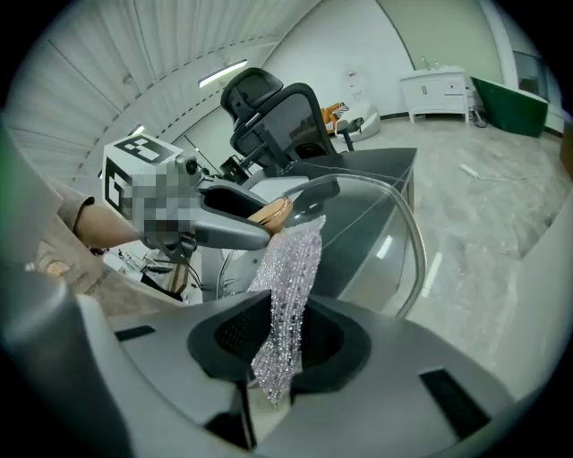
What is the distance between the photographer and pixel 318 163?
1.126ft

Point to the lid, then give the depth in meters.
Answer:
(376, 223), 0.138 meters

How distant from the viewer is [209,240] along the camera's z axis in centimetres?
12.0

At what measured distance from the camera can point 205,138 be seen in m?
3.14

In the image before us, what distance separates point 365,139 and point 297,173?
7.586 feet

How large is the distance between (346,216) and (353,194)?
0.04 meters

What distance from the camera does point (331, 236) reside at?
16.4 cm

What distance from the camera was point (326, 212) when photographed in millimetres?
197

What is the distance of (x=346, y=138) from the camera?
732 millimetres

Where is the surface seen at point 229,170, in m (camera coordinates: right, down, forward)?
(-1.508, -1.492, 3.339)

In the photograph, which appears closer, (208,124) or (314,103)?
(314,103)

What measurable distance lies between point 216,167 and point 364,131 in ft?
12.56

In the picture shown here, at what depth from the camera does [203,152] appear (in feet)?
10.70

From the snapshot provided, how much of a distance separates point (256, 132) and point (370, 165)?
0.35 metres

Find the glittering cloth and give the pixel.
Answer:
[290, 286]

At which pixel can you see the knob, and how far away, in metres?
(271, 213), 0.138 metres

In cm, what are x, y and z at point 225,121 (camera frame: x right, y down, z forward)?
(-180.0, -311.4, 323.1)

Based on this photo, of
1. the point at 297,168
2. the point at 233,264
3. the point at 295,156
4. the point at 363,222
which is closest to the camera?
the point at 363,222

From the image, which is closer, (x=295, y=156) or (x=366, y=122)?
(x=295, y=156)

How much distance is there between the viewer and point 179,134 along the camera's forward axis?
2.62 m
